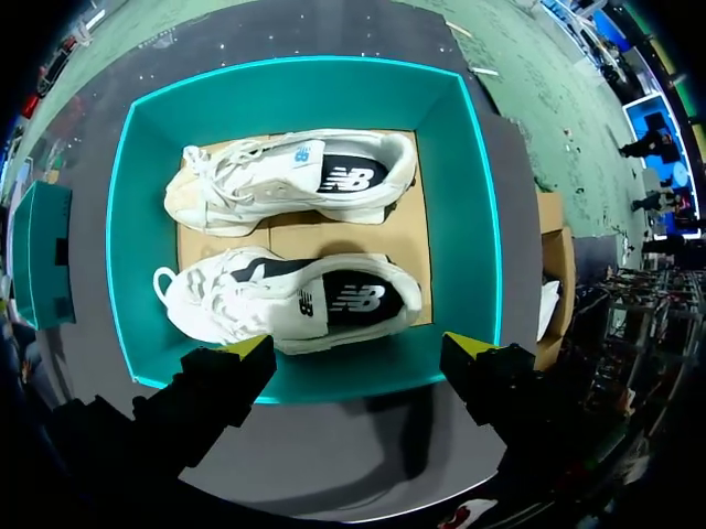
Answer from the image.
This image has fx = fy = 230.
### Check whether the distance from the camera to pixel (300, 271) exceeds 10 inches. Write 1 for yes and 0 for no.
0

### Check whether the distance from the camera to pixel (524, 120) exceeds 110 inches. Write 1 for yes and 0 for no.
0

### Check whether the distance from the camera to pixel (453, 119) exceeds 18 inches. Write 1 for yes and 0 for no.
0

